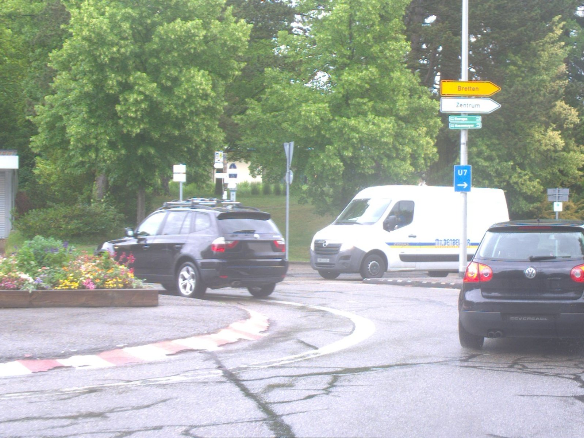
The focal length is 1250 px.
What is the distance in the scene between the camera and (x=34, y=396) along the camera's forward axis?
10.4 m

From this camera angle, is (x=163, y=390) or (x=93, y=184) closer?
(x=163, y=390)

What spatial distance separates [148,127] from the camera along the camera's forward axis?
35570 mm

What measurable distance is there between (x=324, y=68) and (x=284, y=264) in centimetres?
2080

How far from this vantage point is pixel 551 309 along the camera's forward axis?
42.0 feet

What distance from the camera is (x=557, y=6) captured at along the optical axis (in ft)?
163

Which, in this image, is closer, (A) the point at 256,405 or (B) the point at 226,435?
(B) the point at 226,435

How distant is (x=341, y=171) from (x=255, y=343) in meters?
24.9

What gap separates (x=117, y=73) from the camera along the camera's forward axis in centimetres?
3560

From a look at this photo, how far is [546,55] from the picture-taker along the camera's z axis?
1799 inches

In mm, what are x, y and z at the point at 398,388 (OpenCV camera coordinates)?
(940, 1487, 11063)

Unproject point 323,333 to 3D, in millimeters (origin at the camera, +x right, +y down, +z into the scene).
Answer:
(398, 1432, 15813)

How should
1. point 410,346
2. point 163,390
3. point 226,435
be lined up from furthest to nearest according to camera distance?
point 410,346 → point 163,390 → point 226,435

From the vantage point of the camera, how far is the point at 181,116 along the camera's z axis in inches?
1424

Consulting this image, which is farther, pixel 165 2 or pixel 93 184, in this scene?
pixel 93 184

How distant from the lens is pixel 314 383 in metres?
11.4

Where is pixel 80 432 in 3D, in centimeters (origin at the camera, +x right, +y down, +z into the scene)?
(-147, 147, 865)

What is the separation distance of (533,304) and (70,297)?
7019mm

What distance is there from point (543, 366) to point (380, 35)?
28945mm

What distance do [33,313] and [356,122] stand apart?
24.4 metres

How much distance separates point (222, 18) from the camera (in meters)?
37.7

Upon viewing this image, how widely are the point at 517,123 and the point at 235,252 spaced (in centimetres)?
2704

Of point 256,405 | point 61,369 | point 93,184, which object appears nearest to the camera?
point 256,405
